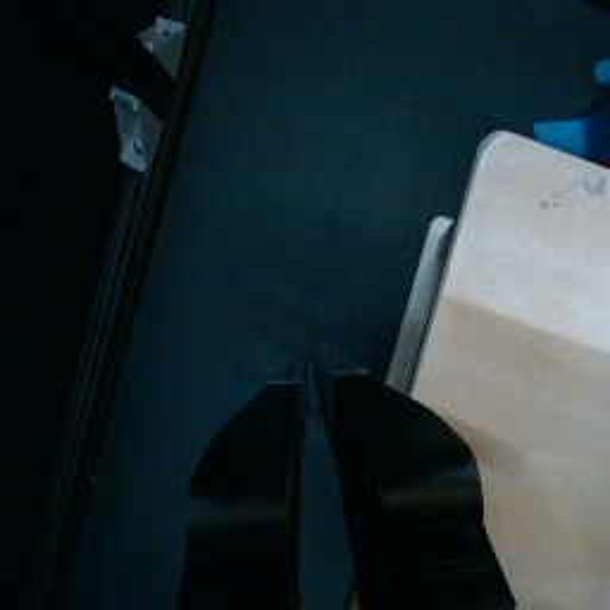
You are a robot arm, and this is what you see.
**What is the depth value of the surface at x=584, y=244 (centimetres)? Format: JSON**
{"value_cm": 12}

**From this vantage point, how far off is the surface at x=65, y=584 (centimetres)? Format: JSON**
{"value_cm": 27}

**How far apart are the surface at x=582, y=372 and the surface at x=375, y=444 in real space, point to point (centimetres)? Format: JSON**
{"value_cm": 8}

